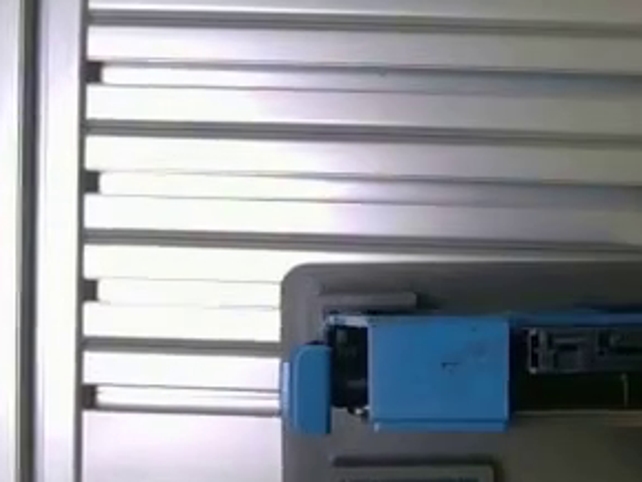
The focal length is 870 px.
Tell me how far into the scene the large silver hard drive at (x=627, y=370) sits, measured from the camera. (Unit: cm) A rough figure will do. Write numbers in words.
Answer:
sixteen centimetres
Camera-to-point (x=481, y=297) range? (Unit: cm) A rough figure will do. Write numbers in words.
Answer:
thirty-one centimetres
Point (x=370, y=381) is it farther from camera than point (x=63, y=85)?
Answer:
no
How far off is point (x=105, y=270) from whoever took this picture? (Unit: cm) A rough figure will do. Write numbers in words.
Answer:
thirty-three centimetres
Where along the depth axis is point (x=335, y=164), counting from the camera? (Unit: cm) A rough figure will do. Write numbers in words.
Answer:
thirty-two centimetres
